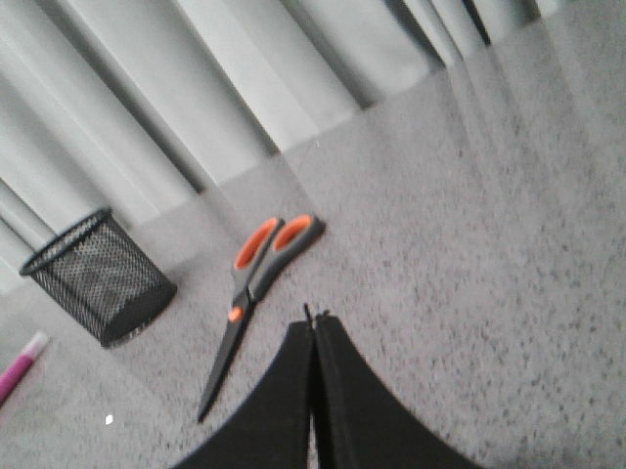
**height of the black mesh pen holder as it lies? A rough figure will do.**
~10 cm.

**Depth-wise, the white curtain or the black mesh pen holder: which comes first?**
The black mesh pen holder.

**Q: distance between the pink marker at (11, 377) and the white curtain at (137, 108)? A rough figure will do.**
~40 cm.

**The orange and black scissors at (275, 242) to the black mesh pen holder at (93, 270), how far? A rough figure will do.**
~15 cm.

